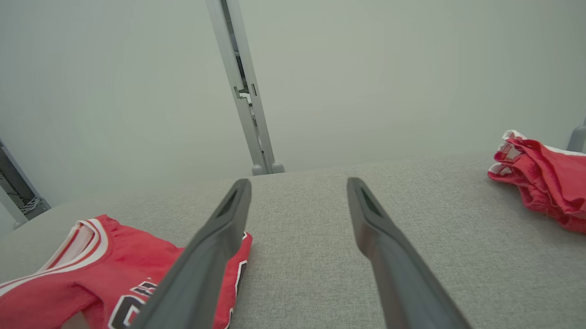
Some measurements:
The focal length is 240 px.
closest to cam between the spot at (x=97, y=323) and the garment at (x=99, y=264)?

Between the spot at (x=97, y=323) and the garment at (x=99, y=264), the one that comes first in depth is the spot at (x=97, y=323).

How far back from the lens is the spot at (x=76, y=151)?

The distance from the camera to the spot at (x=76, y=151) is 85.7 centimetres.

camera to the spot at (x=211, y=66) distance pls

Seen from the camera, the spot at (x=211, y=66) lies at a depth of 69.5 centimetres.

